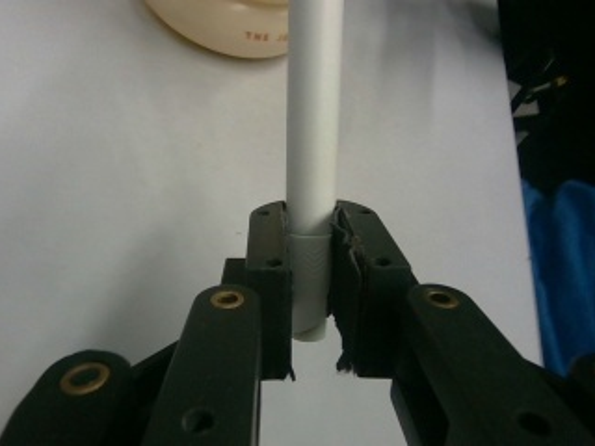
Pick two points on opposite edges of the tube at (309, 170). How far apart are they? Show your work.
Physical size ≈ 1.0 cm
Endpoints: (287, 170), (335, 171)
Size in pixels = √((335 − 287)² + (171 − 170)²) = 48 px
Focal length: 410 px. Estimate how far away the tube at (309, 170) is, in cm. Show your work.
Distance = focal length × physical size / size in pixels = 410 × 1.0 / 48 = 8.5 cm
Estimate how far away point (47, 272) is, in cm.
13.4
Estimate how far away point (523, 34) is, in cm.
36.1
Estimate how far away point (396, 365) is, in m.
0.077
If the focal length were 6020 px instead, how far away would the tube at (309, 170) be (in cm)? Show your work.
Distance = focal length × physical size / size in pixels = 6020 × 1.0 / 48 = 125.4 cm
